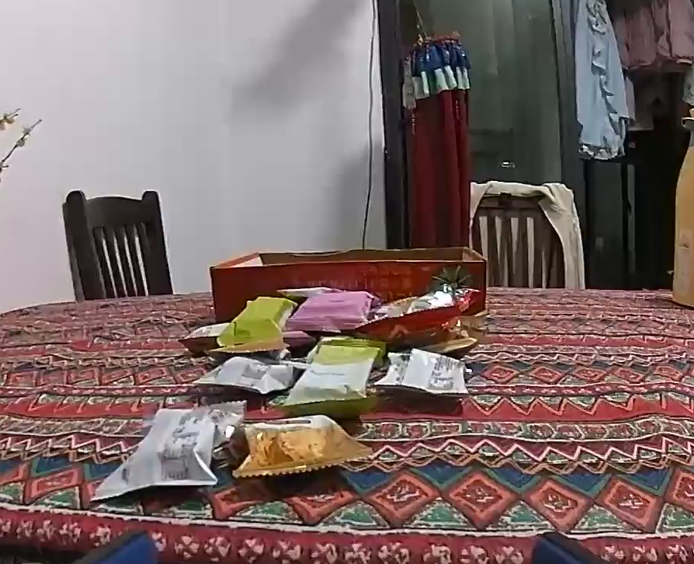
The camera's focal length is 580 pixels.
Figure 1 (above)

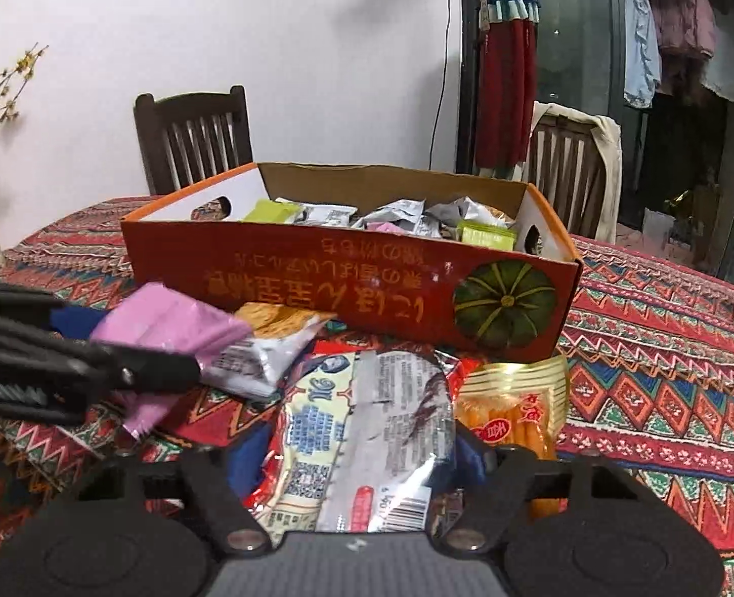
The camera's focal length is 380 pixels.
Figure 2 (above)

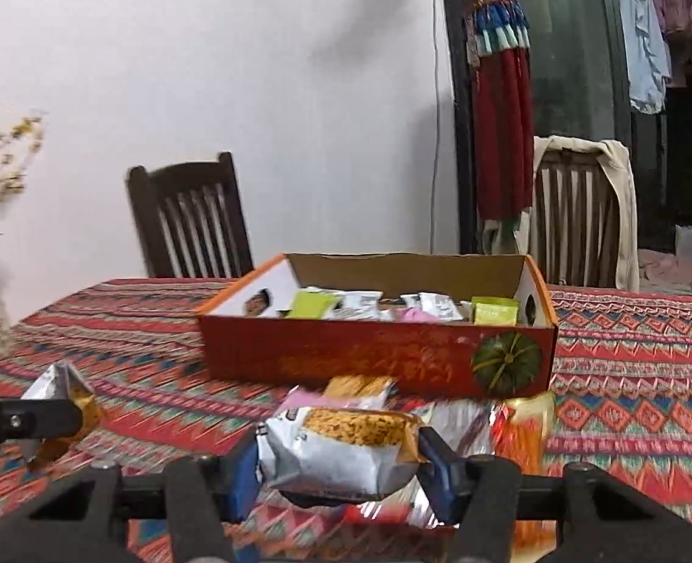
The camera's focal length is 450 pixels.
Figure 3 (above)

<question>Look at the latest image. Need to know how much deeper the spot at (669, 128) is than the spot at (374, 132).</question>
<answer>70.0 centimeters.</answer>
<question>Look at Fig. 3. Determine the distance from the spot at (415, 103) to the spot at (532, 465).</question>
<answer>177.6 centimeters.</answer>
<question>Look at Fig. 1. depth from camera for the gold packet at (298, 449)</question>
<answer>26.9 centimeters.</answer>
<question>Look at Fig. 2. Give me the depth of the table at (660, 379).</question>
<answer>19.4 centimeters.</answer>
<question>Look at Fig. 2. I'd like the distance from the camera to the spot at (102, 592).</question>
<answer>3.0 centimeters.</answer>
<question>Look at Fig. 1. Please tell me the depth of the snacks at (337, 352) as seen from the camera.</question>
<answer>42.9 centimeters.</answer>
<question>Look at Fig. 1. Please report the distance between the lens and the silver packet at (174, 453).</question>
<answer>24.6 centimeters.</answer>
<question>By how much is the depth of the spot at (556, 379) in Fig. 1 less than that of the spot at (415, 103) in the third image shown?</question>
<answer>137.5 centimeters.</answer>
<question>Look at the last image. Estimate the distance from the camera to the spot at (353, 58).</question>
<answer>177.3 centimeters.</answer>
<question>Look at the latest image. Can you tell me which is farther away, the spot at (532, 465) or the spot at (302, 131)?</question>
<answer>The spot at (302, 131).</answer>
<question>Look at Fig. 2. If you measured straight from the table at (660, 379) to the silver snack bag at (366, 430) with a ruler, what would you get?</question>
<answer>21.6 centimeters.</answer>
